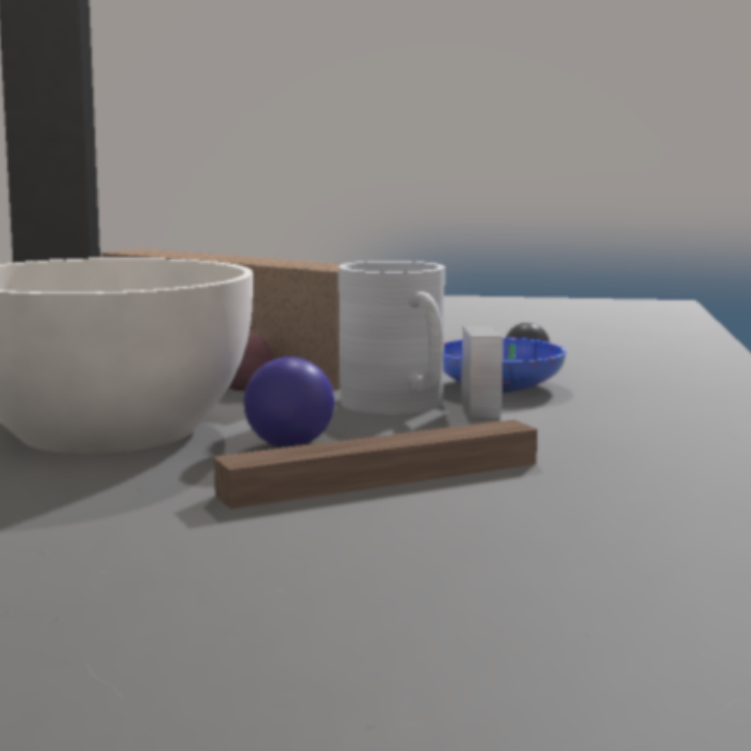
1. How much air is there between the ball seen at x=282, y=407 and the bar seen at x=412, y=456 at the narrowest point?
47 millimeters
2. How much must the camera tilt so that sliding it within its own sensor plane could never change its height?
78 degrees
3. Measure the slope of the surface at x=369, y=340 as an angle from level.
90 degrees
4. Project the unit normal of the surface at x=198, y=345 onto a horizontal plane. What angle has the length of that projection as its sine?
80 degrees
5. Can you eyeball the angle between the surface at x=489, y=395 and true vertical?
0 degrees
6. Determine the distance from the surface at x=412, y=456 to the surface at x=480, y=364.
155 millimeters
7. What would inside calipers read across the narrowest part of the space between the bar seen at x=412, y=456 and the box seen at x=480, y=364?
85 millimeters
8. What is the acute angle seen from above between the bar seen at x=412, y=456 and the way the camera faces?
65 degrees
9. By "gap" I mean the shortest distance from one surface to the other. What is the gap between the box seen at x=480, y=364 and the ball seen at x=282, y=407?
108 millimeters
